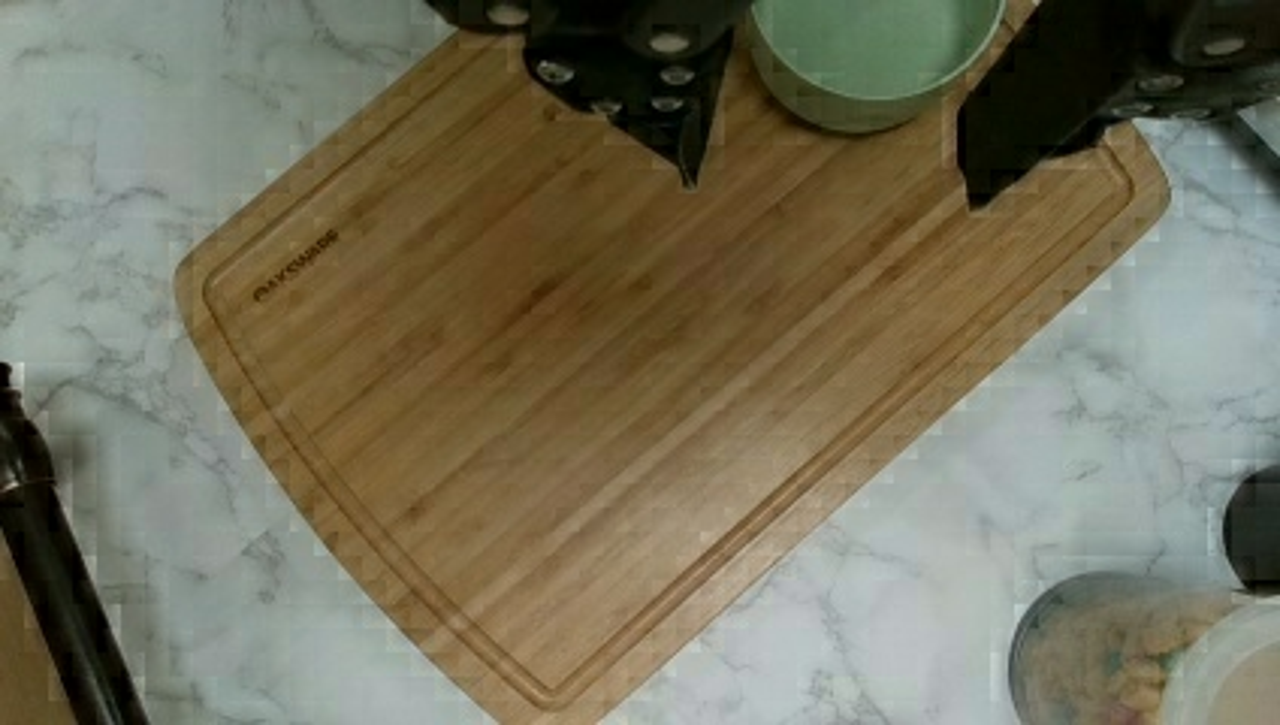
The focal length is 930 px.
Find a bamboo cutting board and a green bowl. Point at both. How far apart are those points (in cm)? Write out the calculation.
Bamboo cutting board: at (575, 370), depth ≈ 44.4 cm
Green bowl: at (858, 58), depth ≈ 44.8 cm
Offset in the image plane ≈ 20.2 cm
Depth offset = 44.8 − 44.4 = 0.4 cm
Straight-line distance = √(offset in the image plane² + depth offset²) = √(20.2² + 0.4²) = 20.2 cm
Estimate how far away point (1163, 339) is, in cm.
45.0
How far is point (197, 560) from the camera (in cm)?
44.8
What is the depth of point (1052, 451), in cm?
44.5
